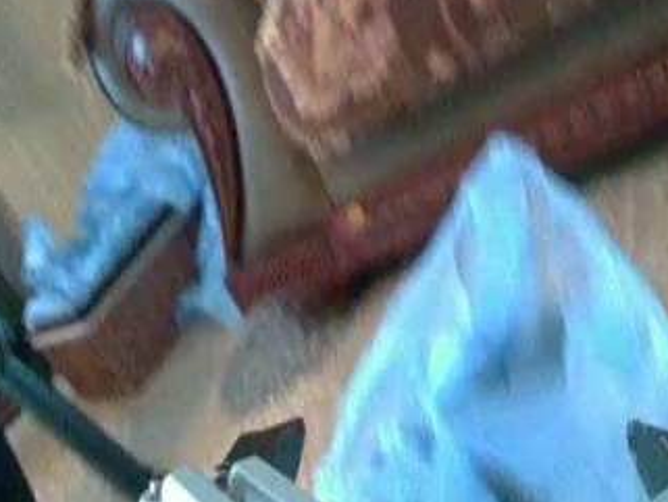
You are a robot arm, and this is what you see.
[request] The garbage bag seen at (515, 332) is less than 65 cm from camera, true? Return a boolean.
[reply] true
[request] Is the surface at (334, 32) nearer to the point the photo was taken from than the surface at (367, 230)? Return a boolean.
[reply] true
[request] From where the camera sits, does the surface at (592, 113) lie nearer than the surface at (184, 73)? Return a boolean.
[reply] true
[request] how far between the surface at (309, 317) and the garbage bag seen at (515, 332)
Use centimeters.
[reply] Roughly 93 cm in a straight line.
[request] depth of the surface at (309, 317)
Use centimeters.
[reply] 137 cm, roughly.
[request] the camera and the surface at (296, 275) more than 200 cm apart? Return a boolean.
[reply] false
[request] Give the depth of the surface at (286, 353) relative to the camera. Use centimeters.
[reply] Approximately 134 cm.
